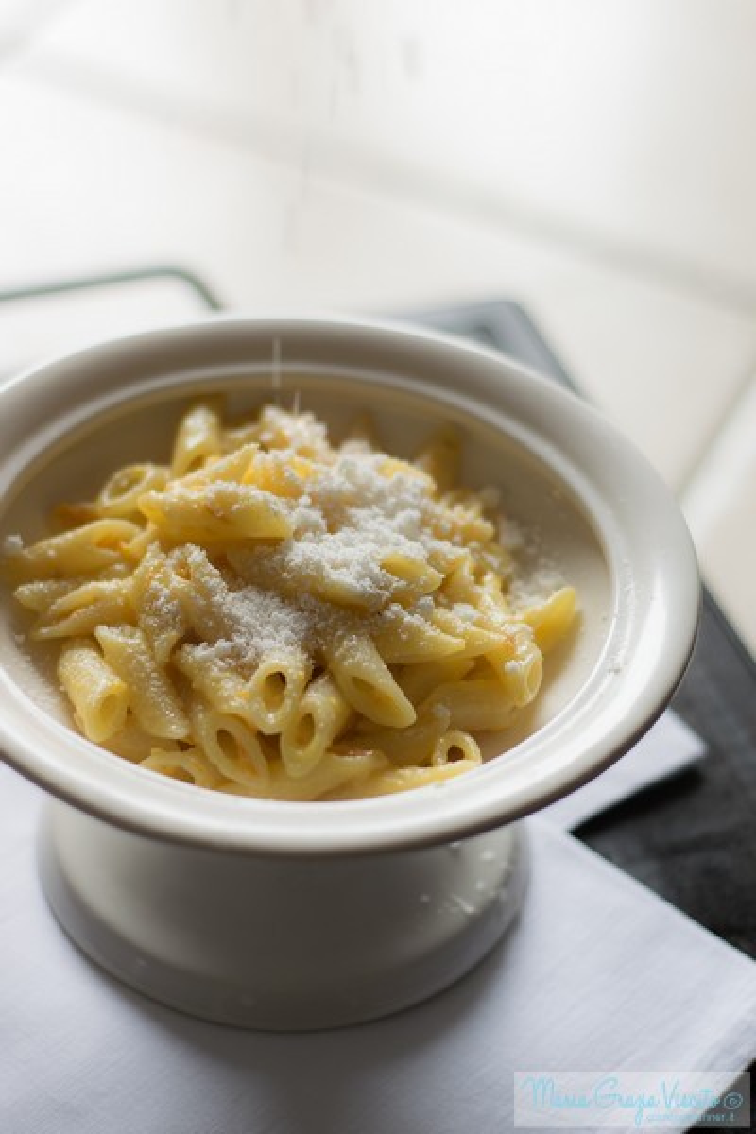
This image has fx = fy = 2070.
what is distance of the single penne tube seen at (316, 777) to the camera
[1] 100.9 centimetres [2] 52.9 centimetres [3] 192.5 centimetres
[2]
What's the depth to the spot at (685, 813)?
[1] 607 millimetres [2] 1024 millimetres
[1]
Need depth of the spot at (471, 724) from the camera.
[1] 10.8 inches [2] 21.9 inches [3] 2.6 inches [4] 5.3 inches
[2]
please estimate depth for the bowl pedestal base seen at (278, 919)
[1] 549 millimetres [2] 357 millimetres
[1]
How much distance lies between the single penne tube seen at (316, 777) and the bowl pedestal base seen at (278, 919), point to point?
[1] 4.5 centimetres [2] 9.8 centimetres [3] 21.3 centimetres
[1]
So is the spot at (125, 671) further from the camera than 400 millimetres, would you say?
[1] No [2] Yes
[2]
